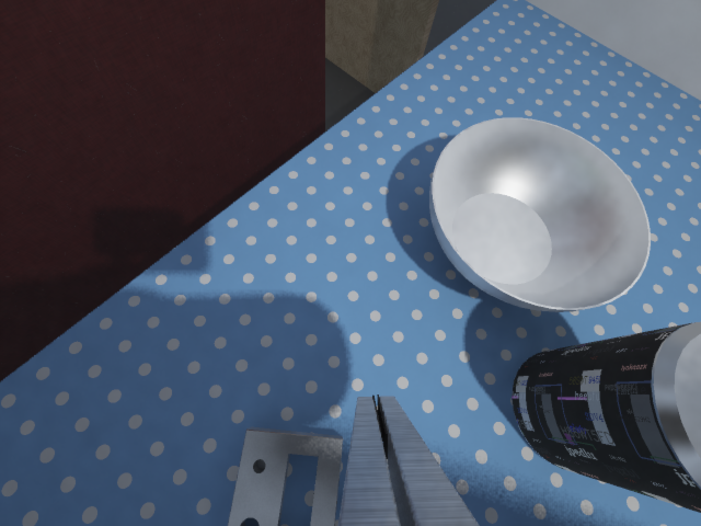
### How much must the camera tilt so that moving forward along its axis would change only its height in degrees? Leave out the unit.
22

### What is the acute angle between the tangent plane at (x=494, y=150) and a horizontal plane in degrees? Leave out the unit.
59

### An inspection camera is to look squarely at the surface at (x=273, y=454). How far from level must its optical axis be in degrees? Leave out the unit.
90

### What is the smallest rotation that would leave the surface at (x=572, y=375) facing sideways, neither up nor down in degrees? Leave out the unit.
0

